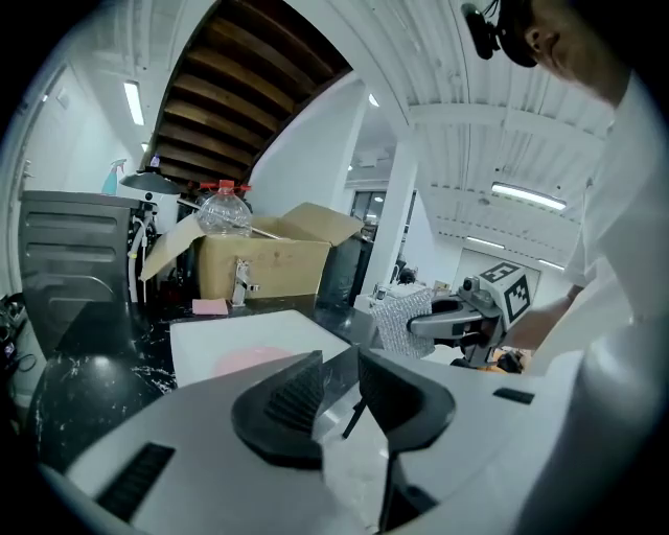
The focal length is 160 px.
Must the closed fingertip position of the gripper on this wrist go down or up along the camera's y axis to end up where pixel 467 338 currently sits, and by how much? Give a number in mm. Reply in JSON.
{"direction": "down", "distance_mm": 49}

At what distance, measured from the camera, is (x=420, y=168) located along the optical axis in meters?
2.19

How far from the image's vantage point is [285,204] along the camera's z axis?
4.552 feet

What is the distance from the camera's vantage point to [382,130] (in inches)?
70.93

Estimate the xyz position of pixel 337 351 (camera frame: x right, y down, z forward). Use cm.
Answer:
(0.2, 22.8, 41.1)

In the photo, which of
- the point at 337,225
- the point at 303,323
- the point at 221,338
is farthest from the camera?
the point at 337,225

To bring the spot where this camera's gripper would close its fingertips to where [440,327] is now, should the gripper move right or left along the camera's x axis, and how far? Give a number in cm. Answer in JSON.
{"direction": "right", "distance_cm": 13.2}

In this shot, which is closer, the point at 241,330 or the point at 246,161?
the point at 241,330

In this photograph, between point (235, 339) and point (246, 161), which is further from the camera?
point (246, 161)

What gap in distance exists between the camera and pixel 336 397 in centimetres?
25.3

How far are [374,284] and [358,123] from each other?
1572 millimetres

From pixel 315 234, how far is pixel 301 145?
45.06 inches

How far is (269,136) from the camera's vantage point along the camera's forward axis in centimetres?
142.0

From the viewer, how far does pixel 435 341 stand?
0.22 meters

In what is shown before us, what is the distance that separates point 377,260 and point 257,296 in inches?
54.84

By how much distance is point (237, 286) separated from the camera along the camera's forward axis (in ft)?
1.58

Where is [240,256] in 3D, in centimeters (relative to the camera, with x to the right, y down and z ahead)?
(-33.5, -4.7, 50.4)

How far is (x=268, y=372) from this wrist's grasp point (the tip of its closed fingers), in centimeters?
5.9

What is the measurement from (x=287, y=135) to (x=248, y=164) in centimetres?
61.1

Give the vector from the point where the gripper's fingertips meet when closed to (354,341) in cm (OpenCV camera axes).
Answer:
(5.2, 17.9, 37.7)

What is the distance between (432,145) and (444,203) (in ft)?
5.92

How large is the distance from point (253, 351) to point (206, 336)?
0.13 m

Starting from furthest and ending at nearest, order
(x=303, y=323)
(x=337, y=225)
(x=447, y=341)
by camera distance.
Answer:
(x=337, y=225)
(x=303, y=323)
(x=447, y=341)

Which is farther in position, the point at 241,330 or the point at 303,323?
the point at 303,323

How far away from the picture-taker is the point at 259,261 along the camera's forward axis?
561mm

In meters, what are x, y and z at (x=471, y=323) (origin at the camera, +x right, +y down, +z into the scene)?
(0.185, 0.073, 0.171)

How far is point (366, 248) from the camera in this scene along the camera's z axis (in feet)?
5.92
